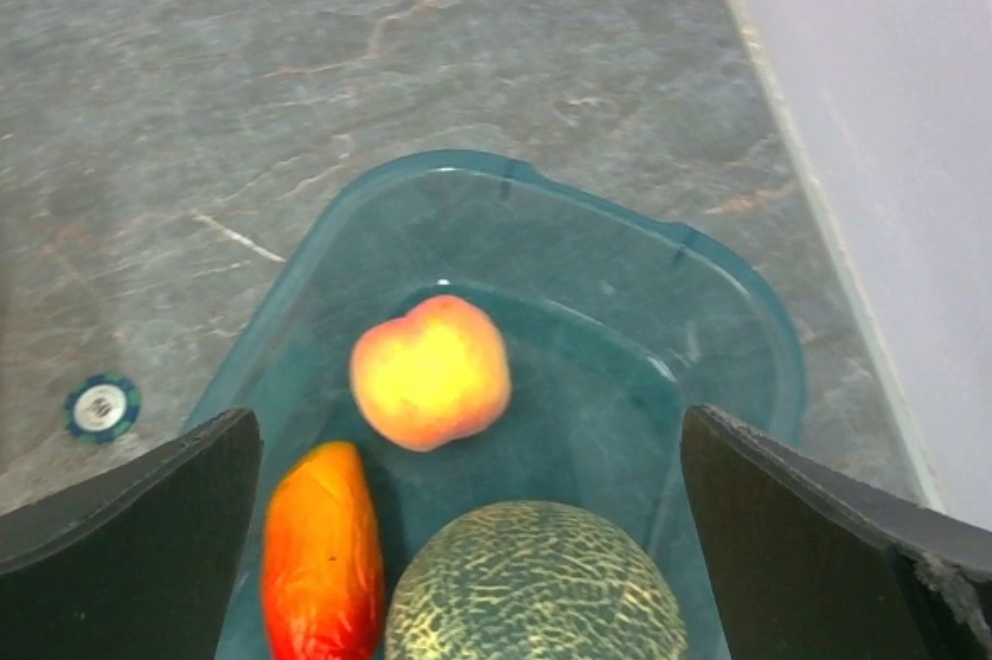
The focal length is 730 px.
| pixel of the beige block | not found |
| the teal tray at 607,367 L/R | right |
